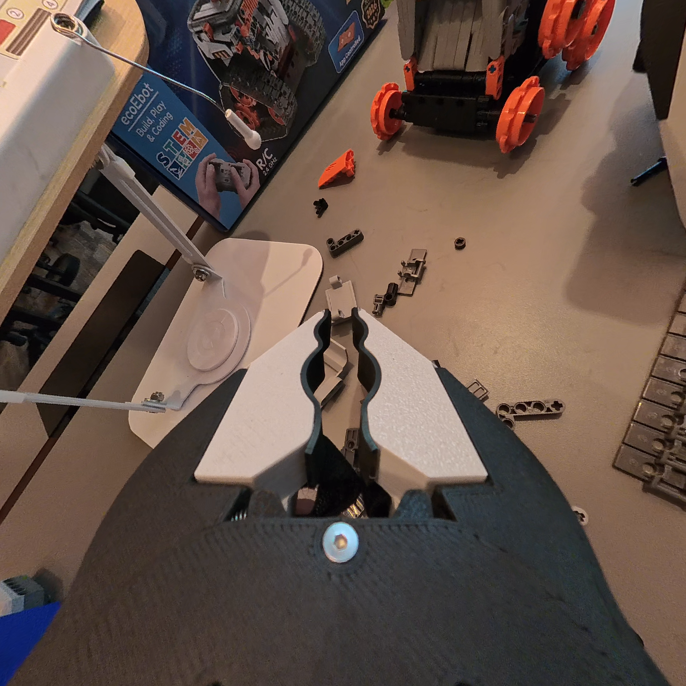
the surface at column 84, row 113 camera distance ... 14.4 cm
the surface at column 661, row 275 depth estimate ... 15.4 cm
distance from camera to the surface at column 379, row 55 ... 32.4 cm
